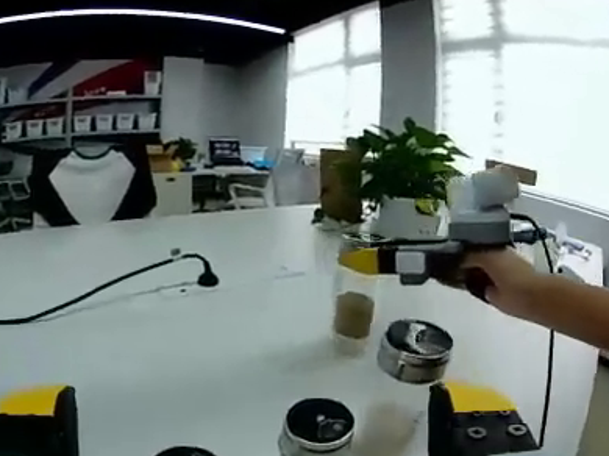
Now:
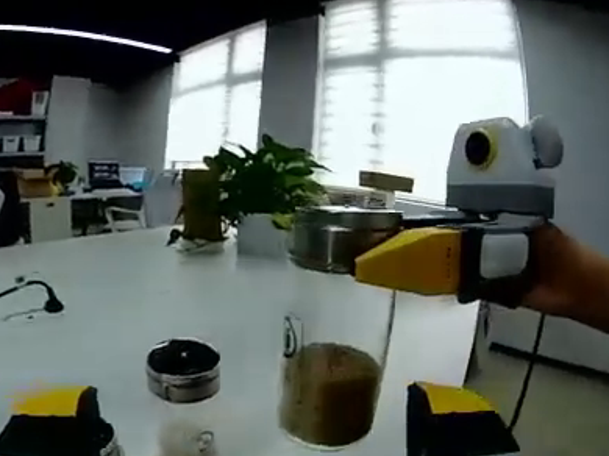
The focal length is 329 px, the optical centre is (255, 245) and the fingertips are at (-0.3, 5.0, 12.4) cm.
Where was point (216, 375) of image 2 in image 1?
[448, 356]
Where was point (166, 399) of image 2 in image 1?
[395, 376]
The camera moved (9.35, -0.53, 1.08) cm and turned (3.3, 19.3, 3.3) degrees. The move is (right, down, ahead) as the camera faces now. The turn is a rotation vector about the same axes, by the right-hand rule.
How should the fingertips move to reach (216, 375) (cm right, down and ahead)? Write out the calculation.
Same point in image 1: (448, 356)
Lens distortion: too large to triangulate
Depth by eye ≈ 21.0 cm
Right of the camera ≈ -2.7 cm
Down from the camera ≈ 8.8 cm
From the fingertips = (right, down, depth) - fingertips = (-2.7, 8.8, 21.0) - (-0.3, 5.0, 12.4) = (-2.4, 3.8, 8.6) cm
Between the fingers? no
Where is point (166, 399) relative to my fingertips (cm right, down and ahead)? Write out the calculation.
Same point in image 1: (395, 376)
Lens distortion: too large to triangulate
Depth by eye ≈ 19.9 cm
Right of the camera ≈ -6.0 cm
Down from the camera ≈ 10.4 cm
From the fingertips = (right, down, depth) - fingertips = (-6.0, 10.4, 19.9) - (-0.3, 5.0, 12.4) = (-5.7, 5.4, 7.5) cm
Between the fingers? no
